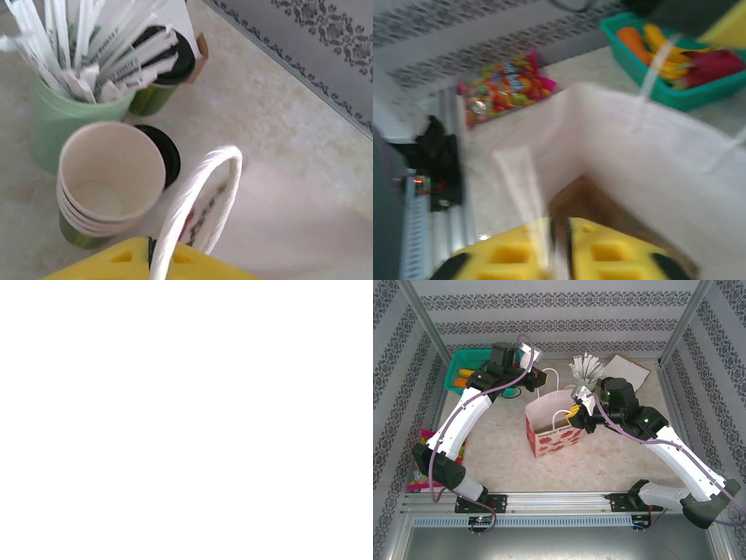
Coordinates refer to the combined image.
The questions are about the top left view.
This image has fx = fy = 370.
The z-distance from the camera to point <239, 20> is 79.5 cm.
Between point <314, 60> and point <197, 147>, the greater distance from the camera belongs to point <314, 60>.
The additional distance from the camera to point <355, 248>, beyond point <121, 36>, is 18.6 cm.
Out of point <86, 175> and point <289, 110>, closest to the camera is point <86, 175>.
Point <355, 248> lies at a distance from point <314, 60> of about 37.1 cm.
